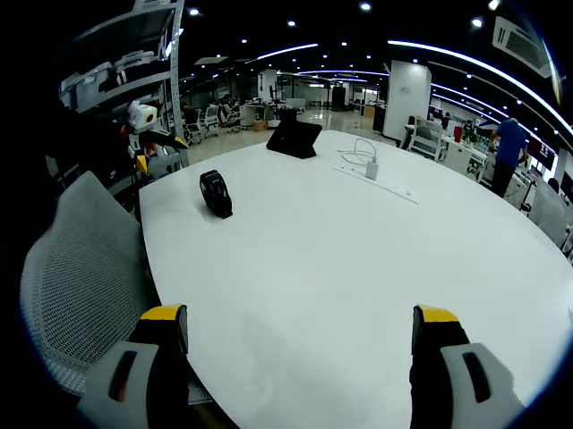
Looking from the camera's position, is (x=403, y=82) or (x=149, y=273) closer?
(x=149, y=273)

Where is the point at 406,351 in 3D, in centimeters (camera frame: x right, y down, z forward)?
(14.6, 17.1, 16.8)

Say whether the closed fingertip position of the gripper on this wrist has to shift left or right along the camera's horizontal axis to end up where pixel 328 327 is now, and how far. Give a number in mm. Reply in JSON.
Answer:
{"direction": "right", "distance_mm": 39}

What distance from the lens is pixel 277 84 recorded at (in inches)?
205.02

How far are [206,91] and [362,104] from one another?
5.326 m

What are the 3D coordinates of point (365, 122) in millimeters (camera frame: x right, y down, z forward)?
(2282, -3077, 5196)

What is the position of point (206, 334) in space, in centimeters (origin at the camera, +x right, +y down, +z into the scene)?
(-11.3, 14.9, 19.4)

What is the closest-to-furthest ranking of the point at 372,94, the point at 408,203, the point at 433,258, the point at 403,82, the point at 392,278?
the point at 392,278
the point at 433,258
the point at 408,203
the point at 403,82
the point at 372,94

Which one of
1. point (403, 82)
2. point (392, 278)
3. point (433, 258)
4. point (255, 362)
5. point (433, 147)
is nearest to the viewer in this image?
point (255, 362)

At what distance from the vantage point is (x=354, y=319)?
218 millimetres

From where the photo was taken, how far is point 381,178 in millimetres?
567

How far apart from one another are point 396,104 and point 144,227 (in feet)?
19.606

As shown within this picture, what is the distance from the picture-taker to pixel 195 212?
0.412m

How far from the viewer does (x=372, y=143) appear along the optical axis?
37.89 inches

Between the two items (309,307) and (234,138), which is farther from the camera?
(234,138)

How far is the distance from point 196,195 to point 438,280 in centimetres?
59.9

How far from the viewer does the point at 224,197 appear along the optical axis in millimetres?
373

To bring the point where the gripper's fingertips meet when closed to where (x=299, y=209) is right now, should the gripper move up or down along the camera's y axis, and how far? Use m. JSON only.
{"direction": "up", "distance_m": 0.083}

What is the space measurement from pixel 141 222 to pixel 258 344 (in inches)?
17.23

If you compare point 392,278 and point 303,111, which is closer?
point 392,278

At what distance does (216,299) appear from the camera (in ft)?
0.783

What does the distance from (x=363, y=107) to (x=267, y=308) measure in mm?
6856

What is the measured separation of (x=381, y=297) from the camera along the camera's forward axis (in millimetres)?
241

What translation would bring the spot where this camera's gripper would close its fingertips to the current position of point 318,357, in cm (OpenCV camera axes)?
(2.4, 10.0, 5.4)

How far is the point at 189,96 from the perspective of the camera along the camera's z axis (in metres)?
4.781

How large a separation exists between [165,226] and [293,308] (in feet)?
1.124

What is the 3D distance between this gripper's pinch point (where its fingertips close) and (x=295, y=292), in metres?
0.136
